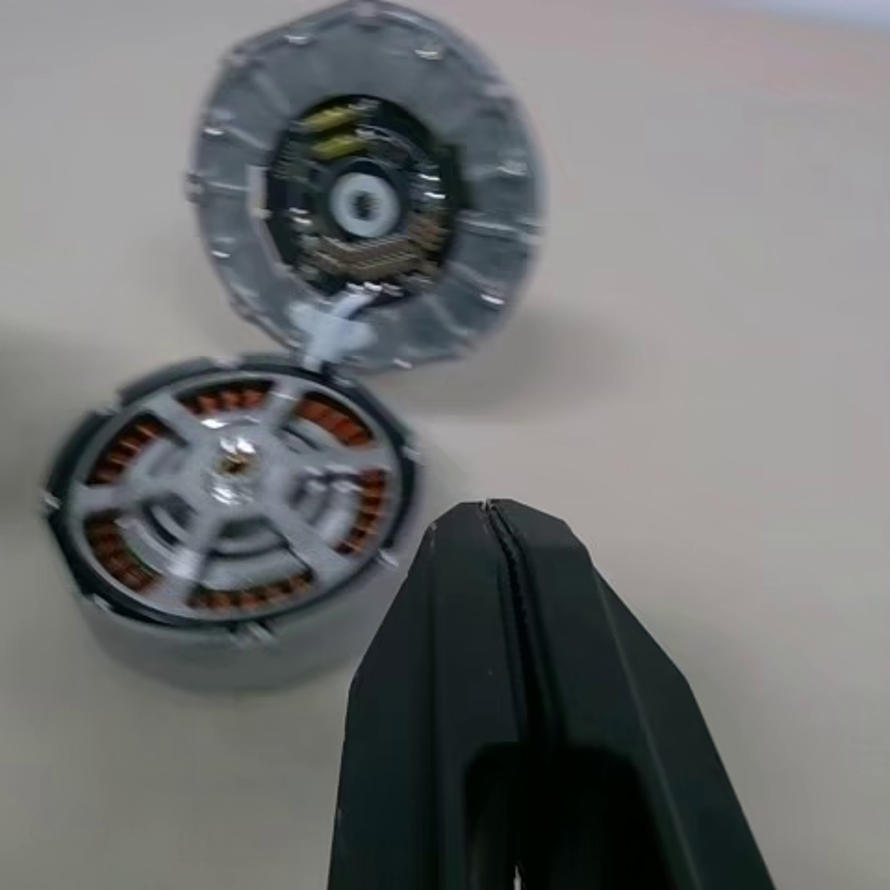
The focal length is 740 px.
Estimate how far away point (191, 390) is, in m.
0.213
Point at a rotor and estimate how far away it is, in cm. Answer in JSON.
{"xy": [238, 484], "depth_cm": 19.2}
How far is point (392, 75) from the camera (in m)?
0.178
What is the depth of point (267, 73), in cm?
18.3
